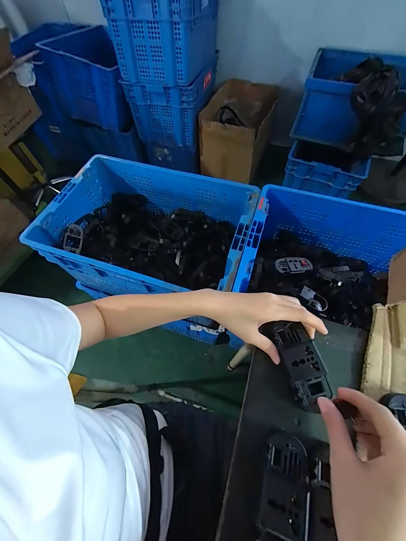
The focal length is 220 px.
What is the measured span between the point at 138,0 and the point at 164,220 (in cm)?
88.8

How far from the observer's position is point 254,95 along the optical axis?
4.720 ft

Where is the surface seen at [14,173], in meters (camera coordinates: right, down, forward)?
(-1.063, -0.543, 1.259)

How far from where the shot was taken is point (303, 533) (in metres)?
0.201

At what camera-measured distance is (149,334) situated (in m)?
1.035

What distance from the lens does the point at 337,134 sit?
3.541 feet

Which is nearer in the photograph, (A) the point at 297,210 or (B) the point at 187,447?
(B) the point at 187,447

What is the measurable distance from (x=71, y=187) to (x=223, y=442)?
0.776 metres

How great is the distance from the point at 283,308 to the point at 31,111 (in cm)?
142.8

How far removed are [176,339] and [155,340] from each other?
9.6 centimetres

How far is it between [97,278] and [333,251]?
2.582ft

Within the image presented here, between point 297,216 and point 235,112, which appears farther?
point 235,112

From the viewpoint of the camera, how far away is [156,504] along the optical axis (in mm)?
301

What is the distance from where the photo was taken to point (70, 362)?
0.849 feet

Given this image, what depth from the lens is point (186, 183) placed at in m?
0.737

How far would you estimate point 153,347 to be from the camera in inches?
40.16

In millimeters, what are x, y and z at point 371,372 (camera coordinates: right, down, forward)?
(216, 132, 288)

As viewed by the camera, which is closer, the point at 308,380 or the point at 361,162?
the point at 308,380

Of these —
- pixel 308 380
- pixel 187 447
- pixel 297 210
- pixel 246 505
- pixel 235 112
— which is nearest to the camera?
pixel 246 505

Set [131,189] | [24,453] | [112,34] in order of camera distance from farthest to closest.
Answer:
[112,34]
[131,189]
[24,453]

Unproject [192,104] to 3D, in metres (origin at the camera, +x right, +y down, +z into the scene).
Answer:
(-0.054, -0.863, 1.173)

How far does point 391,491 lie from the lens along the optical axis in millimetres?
154

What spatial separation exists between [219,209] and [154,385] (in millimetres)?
766
